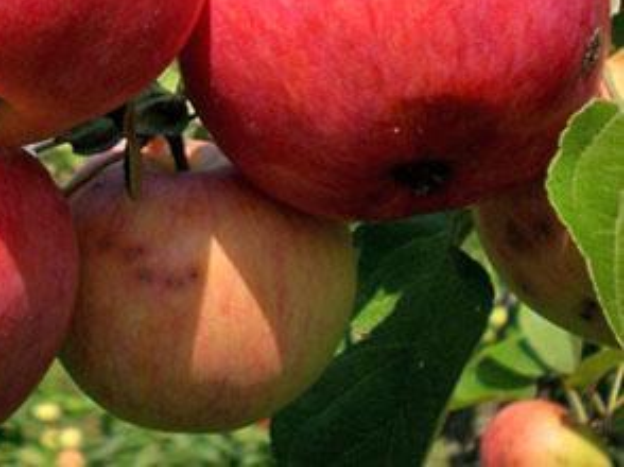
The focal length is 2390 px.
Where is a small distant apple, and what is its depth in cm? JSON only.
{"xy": [202, 296], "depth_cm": 47.8}
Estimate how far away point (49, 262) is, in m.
0.440
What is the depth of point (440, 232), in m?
0.558
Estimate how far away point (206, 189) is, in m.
0.484
